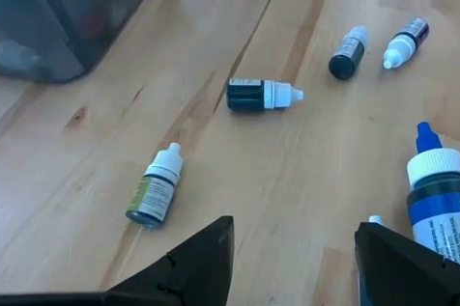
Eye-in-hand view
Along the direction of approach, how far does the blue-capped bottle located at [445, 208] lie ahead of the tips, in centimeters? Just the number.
2.9

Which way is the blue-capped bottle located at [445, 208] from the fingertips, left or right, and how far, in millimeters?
right: 68

